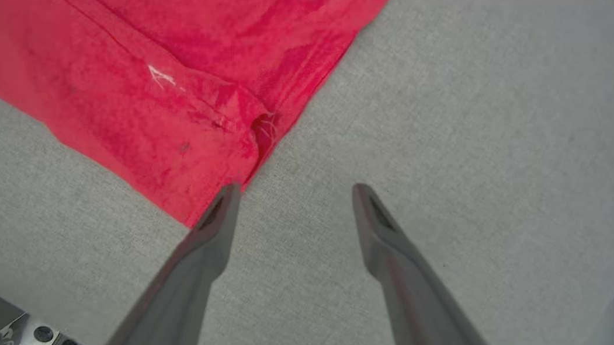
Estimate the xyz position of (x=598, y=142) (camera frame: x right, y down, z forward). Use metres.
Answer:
(0.247, -0.026, 0.242)

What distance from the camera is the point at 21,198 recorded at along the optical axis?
0.176 meters

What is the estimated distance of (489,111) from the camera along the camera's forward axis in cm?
21.8

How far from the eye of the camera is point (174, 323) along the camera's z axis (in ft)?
0.197

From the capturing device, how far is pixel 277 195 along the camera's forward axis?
0.195 metres

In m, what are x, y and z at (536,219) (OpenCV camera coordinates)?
(0.185, 0.038, 0.233)

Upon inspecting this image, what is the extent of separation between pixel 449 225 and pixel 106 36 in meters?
0.267

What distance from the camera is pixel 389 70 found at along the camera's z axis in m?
0.201

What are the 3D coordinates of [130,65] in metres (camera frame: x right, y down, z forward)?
(-0.110, -0.067, 0.170)

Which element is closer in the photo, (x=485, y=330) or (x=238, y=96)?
(x=238, y=96)

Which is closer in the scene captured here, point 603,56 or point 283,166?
point 283,166

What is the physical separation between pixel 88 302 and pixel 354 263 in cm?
19.4

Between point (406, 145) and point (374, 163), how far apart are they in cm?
2.7

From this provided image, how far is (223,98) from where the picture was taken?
0.180 meters

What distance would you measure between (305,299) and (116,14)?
0.229m

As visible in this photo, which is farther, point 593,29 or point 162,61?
point 593,29

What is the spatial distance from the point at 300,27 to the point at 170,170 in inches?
4.94

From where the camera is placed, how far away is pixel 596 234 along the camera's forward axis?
9.86 inches

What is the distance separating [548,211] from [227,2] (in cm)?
29.0

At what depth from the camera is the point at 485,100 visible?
8.54 inches

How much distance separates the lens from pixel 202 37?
178 millimetres
